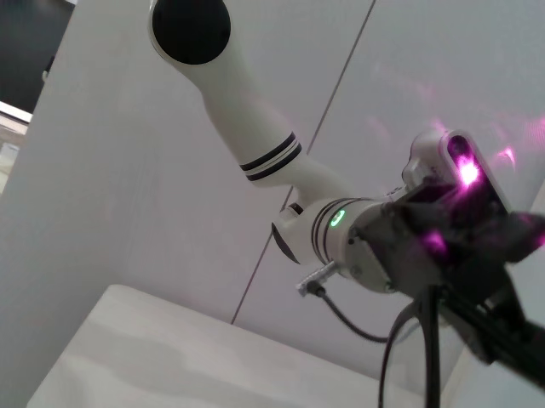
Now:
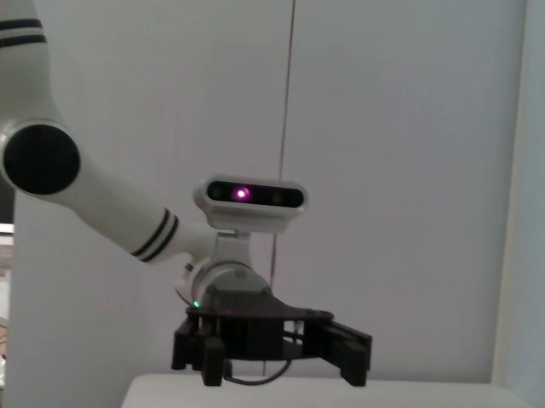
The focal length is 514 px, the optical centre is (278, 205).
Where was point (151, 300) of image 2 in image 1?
[149, 212]
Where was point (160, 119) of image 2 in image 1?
hidden
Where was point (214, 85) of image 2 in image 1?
[281, 24]
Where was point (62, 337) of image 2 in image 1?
[51, 218]
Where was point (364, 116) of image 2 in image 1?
[413, 107]
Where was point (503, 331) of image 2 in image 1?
[466, 353]
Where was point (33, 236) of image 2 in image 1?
[54, 111]
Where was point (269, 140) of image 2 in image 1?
[315, 98]
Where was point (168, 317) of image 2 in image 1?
[160, 234]
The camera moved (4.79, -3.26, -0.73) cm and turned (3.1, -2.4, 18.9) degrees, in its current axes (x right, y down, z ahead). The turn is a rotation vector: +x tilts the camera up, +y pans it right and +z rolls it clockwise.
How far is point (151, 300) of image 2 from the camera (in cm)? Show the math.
Same point in image 1: (149, 212)
Lens distortion: small
With the camera's turn undone = (149, 212) rotated by (-3.1, 2.4, -18.9) degrees = (184, 277)
Shift in x = 184 - 151 = 33 px
Pixels from centre = 184 - 278 = -94 px
Depth = (focal length · move right - pixels from centre · move ahead) / shift = (514 · 4.79 - (-94) · (-0.73)) / 33 = (2462.06 - 68.62) / 33 = 2393.44 / 33 = 72.5 cm
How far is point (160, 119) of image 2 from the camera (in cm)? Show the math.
Same point in image 1: hidden, so can't triangulate
Estimated depth ≈ 70.3 cm
